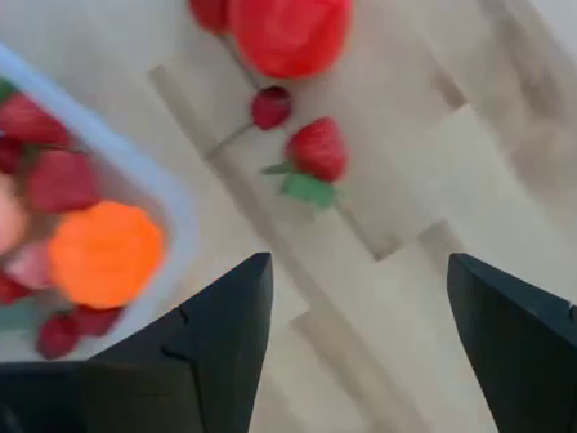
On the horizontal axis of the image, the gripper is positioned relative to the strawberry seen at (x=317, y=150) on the right.
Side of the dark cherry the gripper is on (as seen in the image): right
